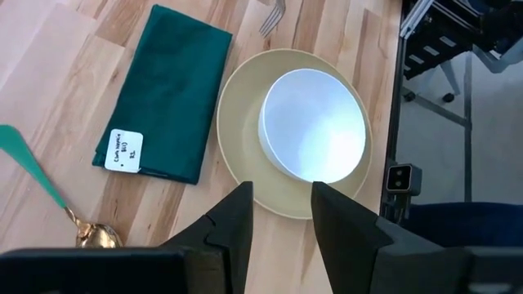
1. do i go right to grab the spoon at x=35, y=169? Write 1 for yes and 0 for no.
0
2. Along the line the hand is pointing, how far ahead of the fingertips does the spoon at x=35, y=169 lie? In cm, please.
16.4 centimetres
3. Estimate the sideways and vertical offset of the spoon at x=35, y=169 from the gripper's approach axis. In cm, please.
left 26.0 centimetres, then down 6.3 centimetres
